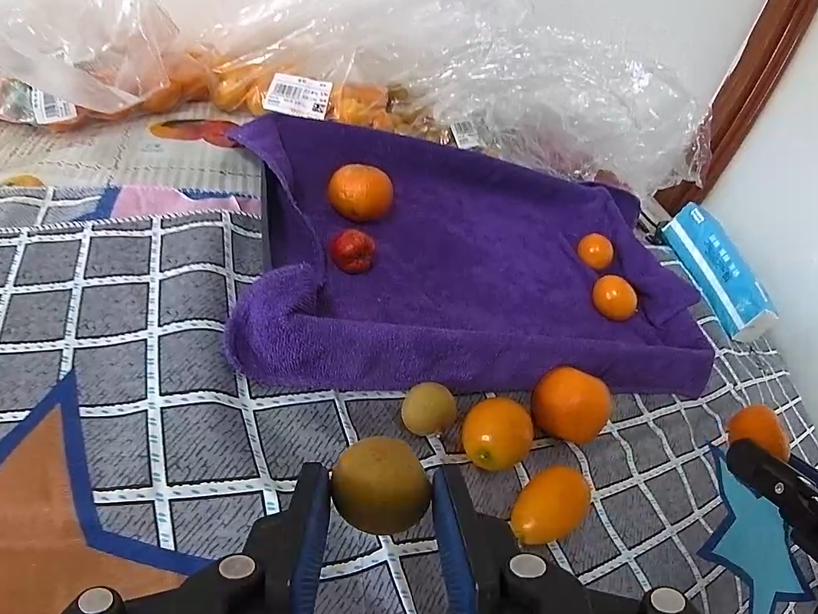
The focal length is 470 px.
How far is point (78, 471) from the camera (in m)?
0.15
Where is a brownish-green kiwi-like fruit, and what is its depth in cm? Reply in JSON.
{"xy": [381, 494], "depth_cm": 11.3}
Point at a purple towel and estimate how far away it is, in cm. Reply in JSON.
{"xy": [465, 316], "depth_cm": 27.4}
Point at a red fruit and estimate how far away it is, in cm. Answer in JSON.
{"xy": [354, 251], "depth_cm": 25.3}
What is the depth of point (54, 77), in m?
0.21
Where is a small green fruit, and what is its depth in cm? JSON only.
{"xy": [428, 408], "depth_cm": 20.7}
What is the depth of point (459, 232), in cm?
33.2
